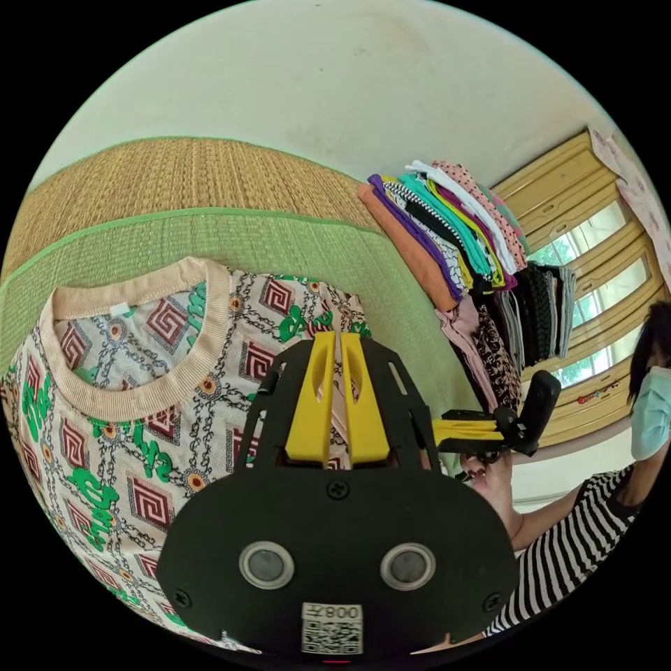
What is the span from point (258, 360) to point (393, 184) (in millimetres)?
585

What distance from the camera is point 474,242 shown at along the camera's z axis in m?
0.383

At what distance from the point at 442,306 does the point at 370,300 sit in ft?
0.856

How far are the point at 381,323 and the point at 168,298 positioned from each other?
0.315 m

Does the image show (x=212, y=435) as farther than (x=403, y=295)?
No

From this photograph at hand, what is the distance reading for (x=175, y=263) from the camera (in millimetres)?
166

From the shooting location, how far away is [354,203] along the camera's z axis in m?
0.500

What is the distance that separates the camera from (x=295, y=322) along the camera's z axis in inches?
9.58

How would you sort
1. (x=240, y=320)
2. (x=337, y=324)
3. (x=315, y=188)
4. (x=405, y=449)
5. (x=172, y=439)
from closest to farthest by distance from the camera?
(x=405, y=449)
(x=172, y=439)
(x=240, y=320)
(x=337, y=324)
(x=315, y=188)

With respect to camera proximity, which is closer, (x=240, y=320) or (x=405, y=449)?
(x=405, y=449)

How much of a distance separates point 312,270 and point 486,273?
1.412ft

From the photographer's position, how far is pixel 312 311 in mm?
264

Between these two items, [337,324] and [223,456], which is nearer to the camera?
[223,456]

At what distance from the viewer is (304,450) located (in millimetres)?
62

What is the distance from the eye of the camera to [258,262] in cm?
24.1

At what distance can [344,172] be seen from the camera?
21.91 inches

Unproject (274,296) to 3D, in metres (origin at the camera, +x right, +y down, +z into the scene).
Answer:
(-0.080, -0.056, 0.238)

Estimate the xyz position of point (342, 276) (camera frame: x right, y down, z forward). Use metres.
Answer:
(0.008, -0.111, 0.329)

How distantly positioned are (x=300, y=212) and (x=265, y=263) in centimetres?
17.1

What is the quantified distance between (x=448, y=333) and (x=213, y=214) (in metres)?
0.593

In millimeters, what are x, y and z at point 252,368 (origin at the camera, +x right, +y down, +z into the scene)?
(-89, 28, 194)

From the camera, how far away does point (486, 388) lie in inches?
19.45

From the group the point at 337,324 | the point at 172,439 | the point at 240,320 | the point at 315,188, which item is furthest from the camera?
the point at 315,188
